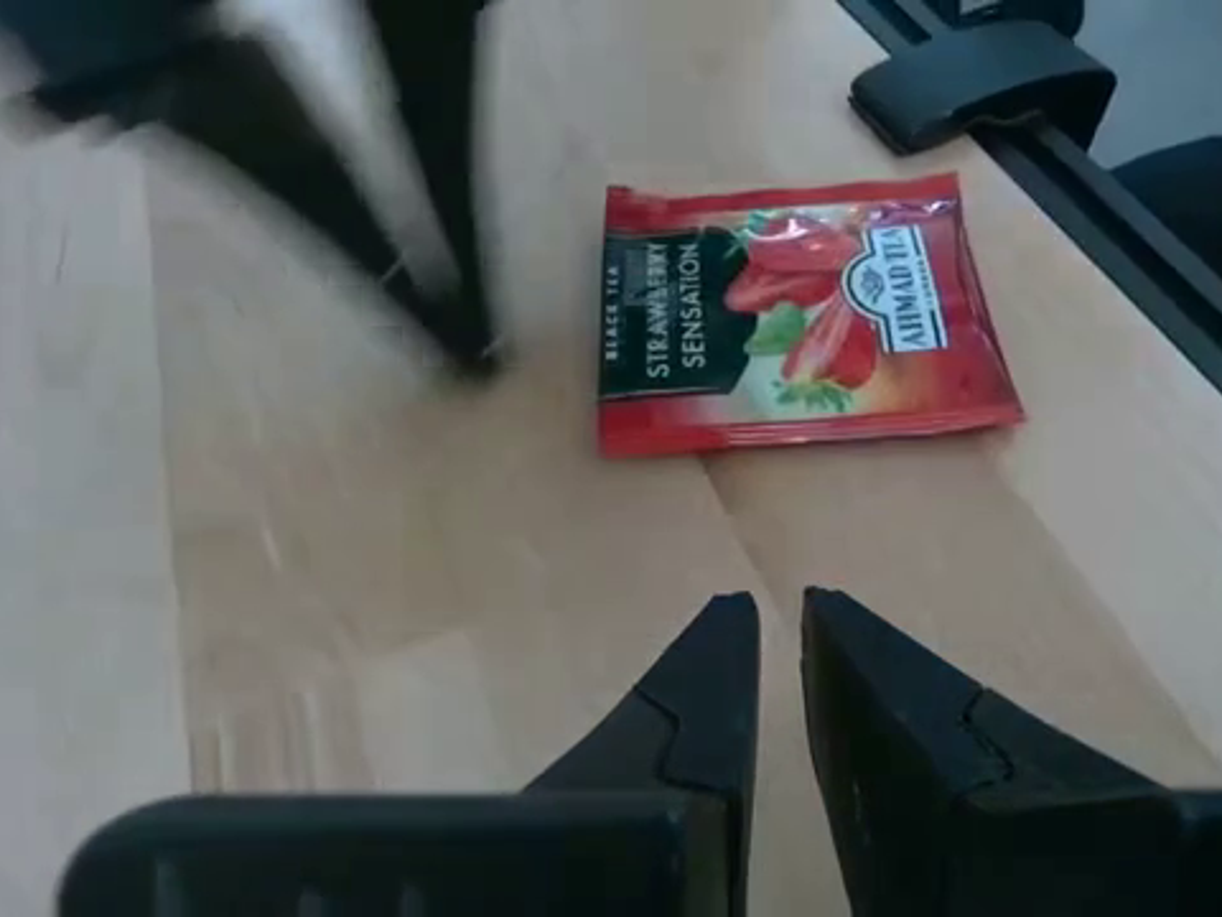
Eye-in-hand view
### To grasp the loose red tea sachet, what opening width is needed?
about 7.6 centimeters

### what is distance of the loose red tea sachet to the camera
about 16.7 centimeters

